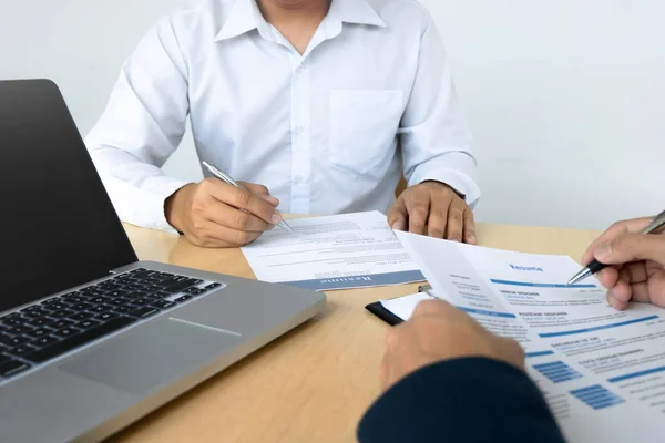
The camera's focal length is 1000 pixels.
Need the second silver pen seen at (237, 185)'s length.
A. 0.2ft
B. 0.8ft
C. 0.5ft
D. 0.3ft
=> C
